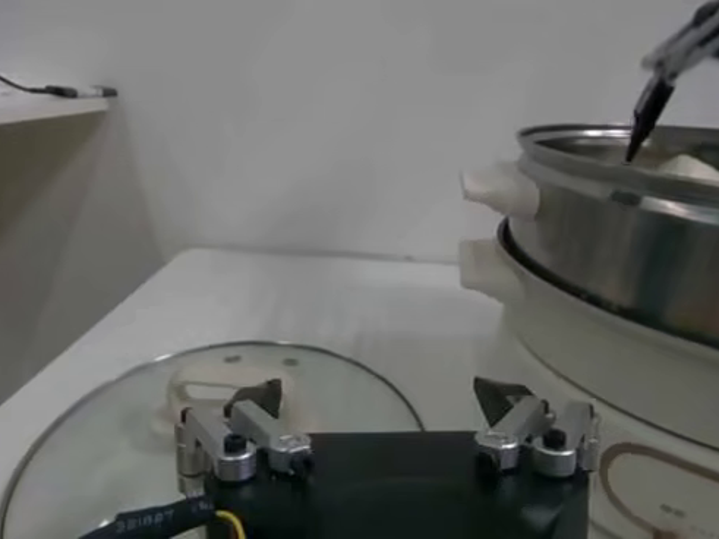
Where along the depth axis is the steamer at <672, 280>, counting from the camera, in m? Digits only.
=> 0.225
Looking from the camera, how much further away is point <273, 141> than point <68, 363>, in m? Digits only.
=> 0.215
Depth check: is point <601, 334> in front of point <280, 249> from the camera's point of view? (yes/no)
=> Yes
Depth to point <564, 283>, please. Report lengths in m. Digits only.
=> 0.275
